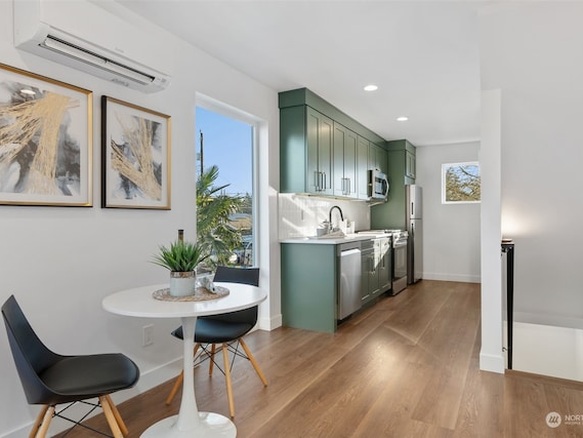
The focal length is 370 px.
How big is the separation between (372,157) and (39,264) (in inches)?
198

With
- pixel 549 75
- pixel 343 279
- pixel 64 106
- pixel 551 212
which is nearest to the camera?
pixel 64 106

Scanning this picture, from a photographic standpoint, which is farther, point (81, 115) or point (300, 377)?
point (300, 377)

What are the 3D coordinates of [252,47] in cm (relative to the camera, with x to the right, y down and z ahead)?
(-32, -140, 305)

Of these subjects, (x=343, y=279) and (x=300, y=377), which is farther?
(x=343, y=279)

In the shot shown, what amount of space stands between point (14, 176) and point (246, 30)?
181cm

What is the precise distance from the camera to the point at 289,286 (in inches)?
162

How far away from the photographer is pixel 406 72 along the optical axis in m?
3.56

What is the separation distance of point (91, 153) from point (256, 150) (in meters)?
1.97

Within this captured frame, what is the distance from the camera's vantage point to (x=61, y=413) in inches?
82.7

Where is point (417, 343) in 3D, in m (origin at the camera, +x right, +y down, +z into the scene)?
(1.20, 1.18, 3.54)

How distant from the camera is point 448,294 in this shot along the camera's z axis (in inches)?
224

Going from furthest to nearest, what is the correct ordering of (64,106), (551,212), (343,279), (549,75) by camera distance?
(343,279) > (551,212) > (549,75) > (64,106)

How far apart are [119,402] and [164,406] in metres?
0.30

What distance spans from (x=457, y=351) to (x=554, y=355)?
1.83 meters

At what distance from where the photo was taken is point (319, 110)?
430 centimetres

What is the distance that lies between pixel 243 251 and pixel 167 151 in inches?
55.1

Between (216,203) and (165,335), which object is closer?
(165,335)

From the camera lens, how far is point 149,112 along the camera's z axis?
2644 mm

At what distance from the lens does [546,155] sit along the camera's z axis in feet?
9.82

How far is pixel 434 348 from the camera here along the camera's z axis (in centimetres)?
338

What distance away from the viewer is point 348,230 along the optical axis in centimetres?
578

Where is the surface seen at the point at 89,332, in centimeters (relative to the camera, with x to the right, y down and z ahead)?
(-122, 69, 227)
